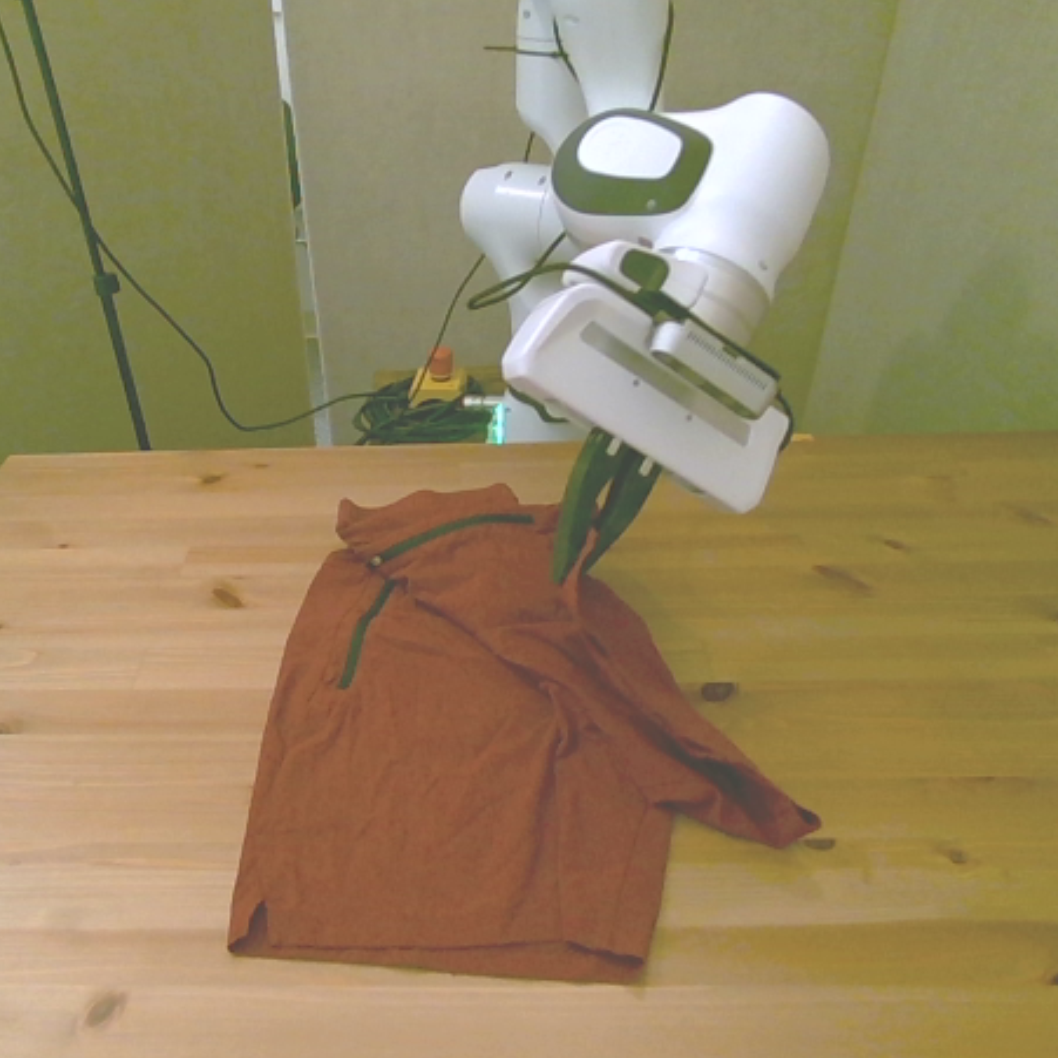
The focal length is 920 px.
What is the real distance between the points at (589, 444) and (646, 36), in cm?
36.4
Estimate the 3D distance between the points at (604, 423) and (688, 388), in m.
0.07
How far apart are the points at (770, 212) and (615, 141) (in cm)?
11.1
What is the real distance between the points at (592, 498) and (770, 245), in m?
0.20
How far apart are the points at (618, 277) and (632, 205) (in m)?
0.07
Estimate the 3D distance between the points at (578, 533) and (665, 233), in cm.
20.4
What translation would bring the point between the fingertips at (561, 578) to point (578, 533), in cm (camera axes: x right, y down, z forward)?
0.9, -2.9, -1.1
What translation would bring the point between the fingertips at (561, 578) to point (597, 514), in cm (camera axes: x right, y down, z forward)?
2.1, -4.1, -0.8
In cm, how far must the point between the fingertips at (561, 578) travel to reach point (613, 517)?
5.1
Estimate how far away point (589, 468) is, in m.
0.58
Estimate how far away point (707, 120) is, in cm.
60.3
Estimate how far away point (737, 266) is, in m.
0.57
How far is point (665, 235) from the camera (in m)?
0.60
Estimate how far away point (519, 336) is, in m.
0.58
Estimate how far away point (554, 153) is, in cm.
63.2
